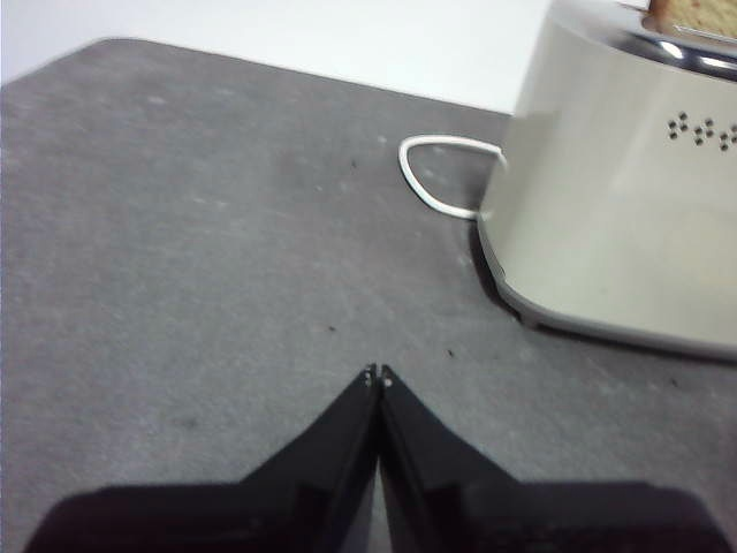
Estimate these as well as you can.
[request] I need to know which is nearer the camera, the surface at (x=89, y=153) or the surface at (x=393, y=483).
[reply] The surface at (x=393, y=483).
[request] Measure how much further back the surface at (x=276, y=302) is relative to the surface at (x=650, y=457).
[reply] 0.047 m.
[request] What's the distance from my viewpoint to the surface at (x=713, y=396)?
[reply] 0.328 m.
